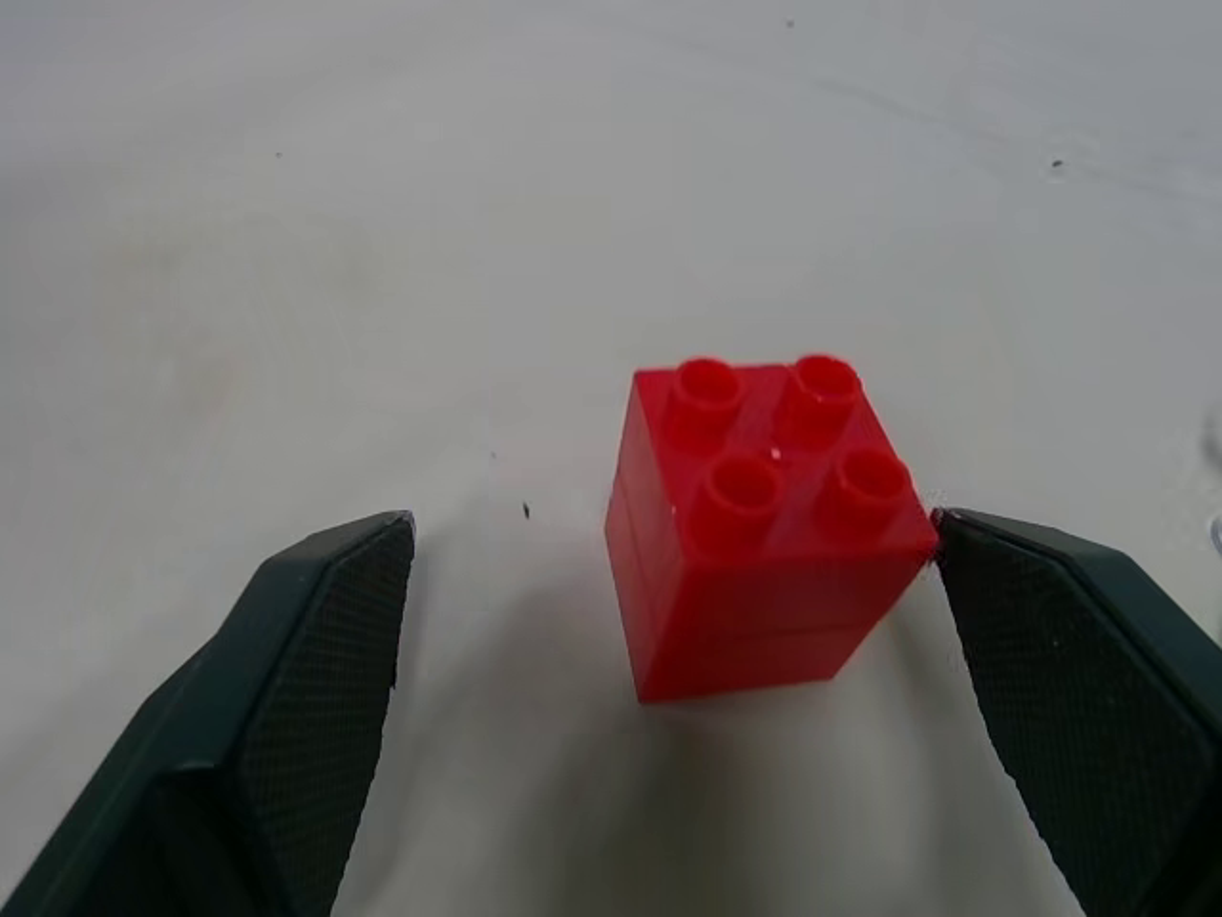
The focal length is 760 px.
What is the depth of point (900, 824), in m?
0.096
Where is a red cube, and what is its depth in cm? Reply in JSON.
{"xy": [770, 530], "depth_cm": 8.1}
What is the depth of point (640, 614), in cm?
9.7
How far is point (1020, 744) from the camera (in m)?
0.080
